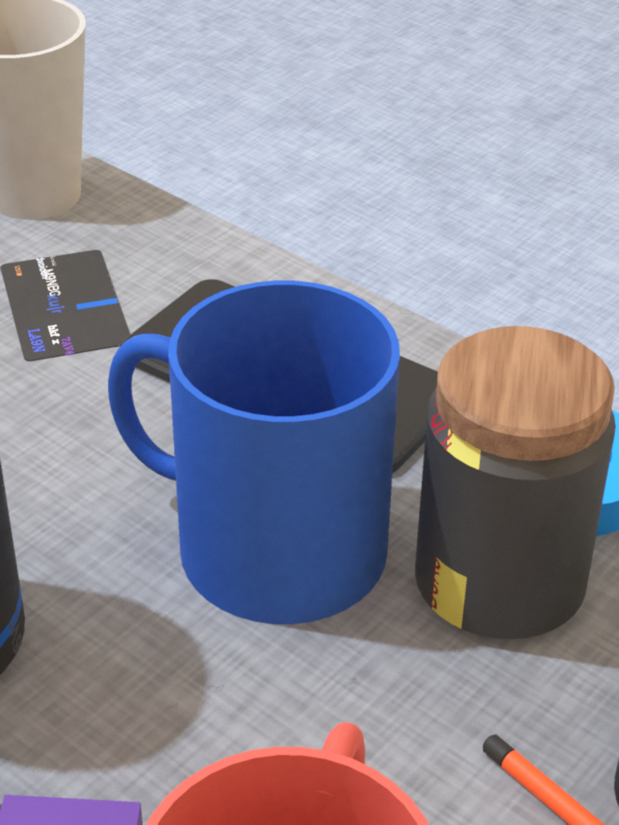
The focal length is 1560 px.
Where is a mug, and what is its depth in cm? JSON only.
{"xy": [270, 478], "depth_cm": 58.2}
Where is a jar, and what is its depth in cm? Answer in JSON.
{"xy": [513, 480], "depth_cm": 56.6}
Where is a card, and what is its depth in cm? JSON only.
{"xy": [64, 305], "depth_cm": 79.7}
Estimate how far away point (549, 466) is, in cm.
56.6
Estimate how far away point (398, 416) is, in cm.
72.1
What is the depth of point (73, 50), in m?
0.804
